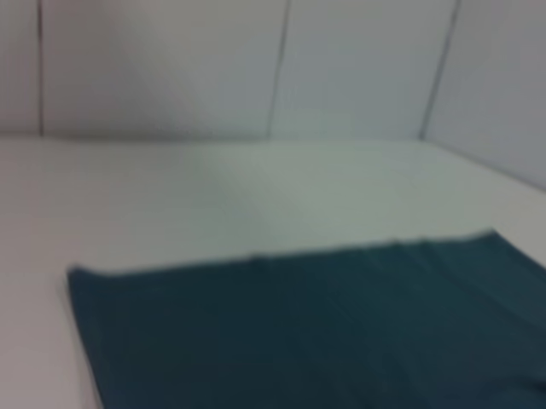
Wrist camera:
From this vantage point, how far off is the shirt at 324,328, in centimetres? Approximately 43.6 cm.
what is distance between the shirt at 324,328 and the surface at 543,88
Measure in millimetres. It's about 717 mm.
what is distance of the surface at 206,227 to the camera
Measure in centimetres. Maybe 57.5 cm.
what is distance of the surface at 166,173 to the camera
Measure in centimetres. Maybe 70.5 cm.
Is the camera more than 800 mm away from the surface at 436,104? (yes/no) yes
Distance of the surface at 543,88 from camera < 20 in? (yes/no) no
